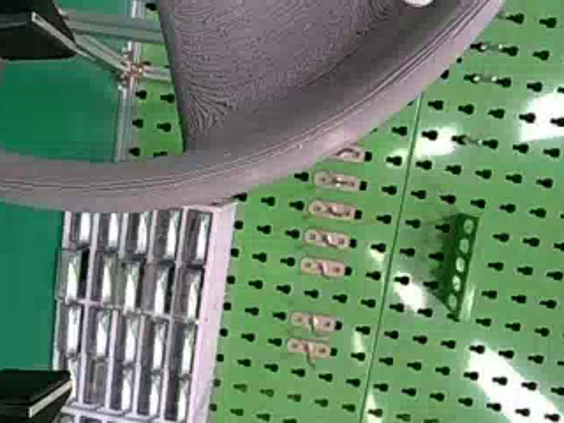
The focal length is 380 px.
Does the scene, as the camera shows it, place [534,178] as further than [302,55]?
Yes

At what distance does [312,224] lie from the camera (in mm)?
659

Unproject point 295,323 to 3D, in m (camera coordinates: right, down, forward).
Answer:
(0.023, 0.199, 0.675)

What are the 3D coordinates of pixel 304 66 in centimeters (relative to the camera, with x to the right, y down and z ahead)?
(0.7, -4.9, 12.8)

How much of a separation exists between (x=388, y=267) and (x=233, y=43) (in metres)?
0.589

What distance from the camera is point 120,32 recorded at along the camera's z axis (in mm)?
409

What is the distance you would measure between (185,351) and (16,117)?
362 millimetres

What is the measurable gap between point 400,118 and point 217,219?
13.83 inches

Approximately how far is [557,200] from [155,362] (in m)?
0.683

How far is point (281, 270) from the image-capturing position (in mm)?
669

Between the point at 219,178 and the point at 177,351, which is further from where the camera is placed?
the point at 177,351

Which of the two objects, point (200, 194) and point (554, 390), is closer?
point (200, 194)

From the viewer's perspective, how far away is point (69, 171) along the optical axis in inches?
4.35

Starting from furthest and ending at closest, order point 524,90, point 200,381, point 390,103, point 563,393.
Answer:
point 563,393 → point 524,90 → point 200,381 → point 390,103

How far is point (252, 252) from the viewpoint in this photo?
2.193 feet

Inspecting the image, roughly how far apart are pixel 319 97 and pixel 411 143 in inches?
22.33

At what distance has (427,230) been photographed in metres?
0.653

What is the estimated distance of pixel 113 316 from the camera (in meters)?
0.529

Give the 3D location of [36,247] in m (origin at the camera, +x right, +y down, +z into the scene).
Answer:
(-0.324, 0.048, 0.485)

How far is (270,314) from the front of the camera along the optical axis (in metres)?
0.677

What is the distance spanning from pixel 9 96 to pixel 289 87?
41.6cm

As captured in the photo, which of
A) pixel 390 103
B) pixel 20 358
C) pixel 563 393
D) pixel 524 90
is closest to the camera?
pixel 390 103

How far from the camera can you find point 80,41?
0.474 m
